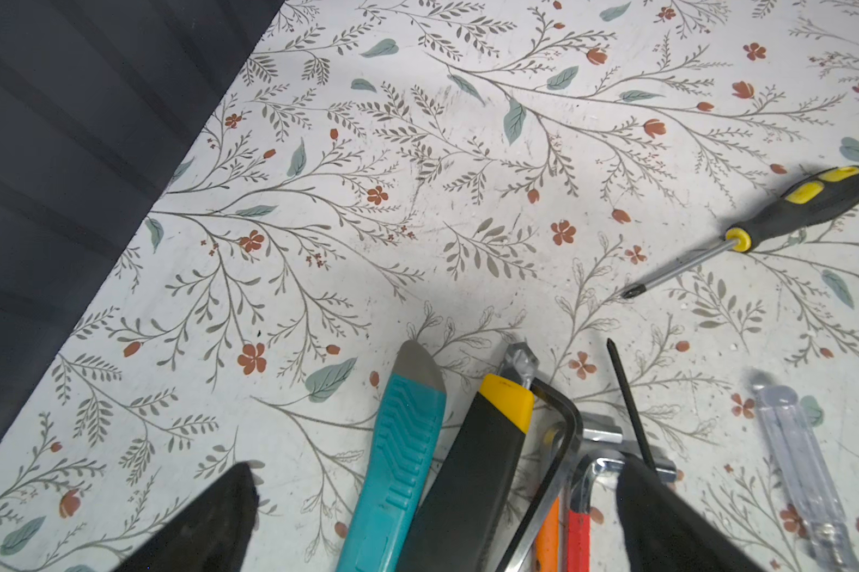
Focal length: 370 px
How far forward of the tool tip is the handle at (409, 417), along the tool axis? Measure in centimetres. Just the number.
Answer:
8.1
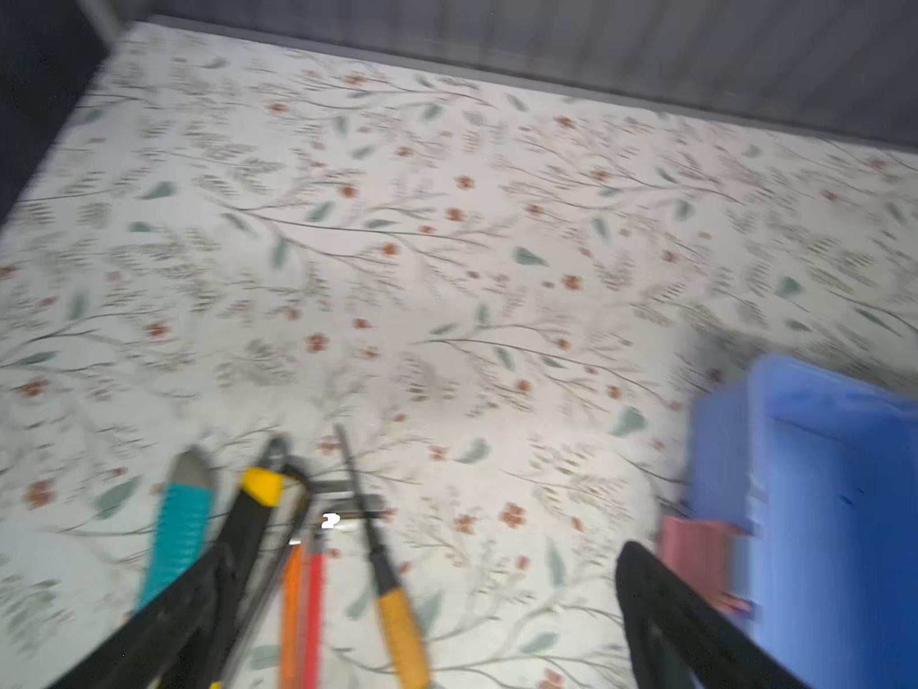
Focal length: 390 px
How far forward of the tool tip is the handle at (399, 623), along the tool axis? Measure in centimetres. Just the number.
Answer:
8.1
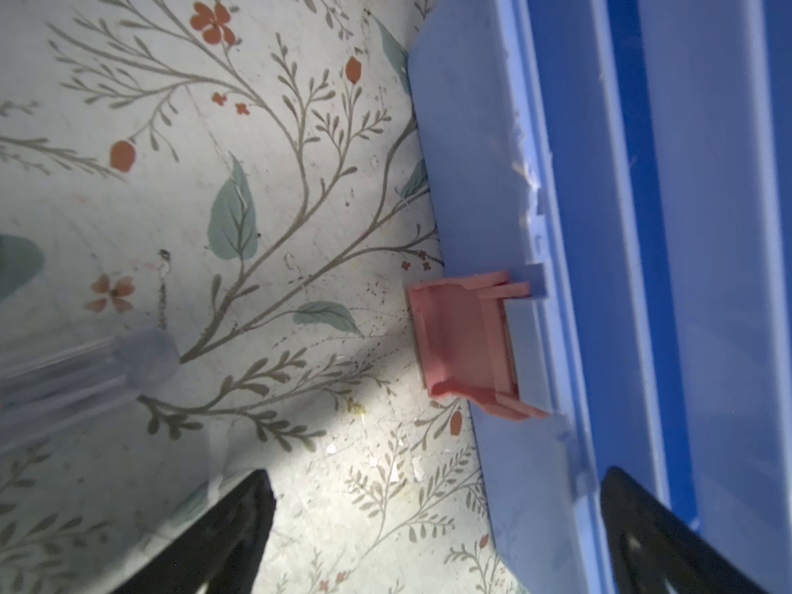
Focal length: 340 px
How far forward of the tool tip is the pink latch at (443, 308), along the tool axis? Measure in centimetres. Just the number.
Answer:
5.8
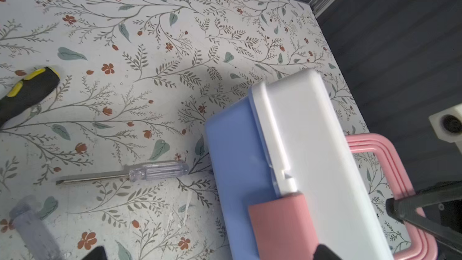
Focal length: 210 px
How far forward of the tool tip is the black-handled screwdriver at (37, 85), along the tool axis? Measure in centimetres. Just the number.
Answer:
16.2
